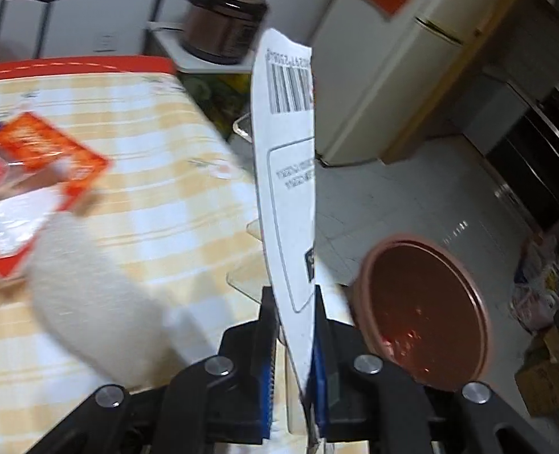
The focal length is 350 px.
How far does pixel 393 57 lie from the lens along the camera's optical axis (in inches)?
49.95

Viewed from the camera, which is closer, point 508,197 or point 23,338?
point 23,338

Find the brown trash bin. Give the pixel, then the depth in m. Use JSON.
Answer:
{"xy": [426, 309], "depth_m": 0.577}

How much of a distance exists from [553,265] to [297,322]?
2296mm

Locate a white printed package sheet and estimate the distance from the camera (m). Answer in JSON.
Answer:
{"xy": [286, 172], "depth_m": 0.086}

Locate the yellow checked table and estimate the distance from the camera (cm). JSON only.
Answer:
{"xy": [152, 166], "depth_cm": 35.2}

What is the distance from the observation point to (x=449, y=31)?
1.23 m

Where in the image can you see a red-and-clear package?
(16, 195)

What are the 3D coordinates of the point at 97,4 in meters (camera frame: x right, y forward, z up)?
(-0.686, 0.978, 0.814)

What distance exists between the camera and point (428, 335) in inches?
22.69

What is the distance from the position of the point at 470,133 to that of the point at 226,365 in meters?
3.40

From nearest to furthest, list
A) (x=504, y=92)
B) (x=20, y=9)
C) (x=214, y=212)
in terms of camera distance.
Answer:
(x=214, y=212)
(x=20, y=9)
(x=504, y=92)

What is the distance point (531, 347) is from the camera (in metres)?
1.59

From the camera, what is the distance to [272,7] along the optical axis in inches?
56.71

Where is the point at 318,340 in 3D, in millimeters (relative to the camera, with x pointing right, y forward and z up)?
(11, 93, -31)

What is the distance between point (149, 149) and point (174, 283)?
162mm

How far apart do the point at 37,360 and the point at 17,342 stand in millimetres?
22

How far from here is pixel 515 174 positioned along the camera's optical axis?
8.540 feet

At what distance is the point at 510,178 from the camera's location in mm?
2646

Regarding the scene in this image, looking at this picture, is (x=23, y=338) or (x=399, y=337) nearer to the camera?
(x=23, y=338)

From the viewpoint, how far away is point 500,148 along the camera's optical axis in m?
2.65

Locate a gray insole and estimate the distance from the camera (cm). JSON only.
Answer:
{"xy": [90, 291], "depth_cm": 19.8}
